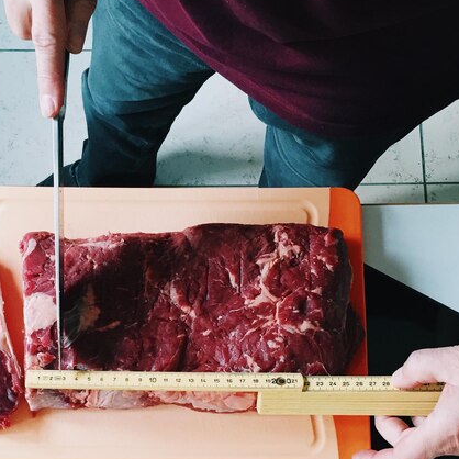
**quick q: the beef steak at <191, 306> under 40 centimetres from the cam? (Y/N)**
N

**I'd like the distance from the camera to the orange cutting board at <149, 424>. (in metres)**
0.877 metres

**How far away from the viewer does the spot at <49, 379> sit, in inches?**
32.4 inches

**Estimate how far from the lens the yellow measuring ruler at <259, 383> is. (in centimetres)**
82.2 centimetres

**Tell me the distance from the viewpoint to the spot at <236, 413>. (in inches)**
34.5 inches

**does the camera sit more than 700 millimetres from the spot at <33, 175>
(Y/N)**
Y

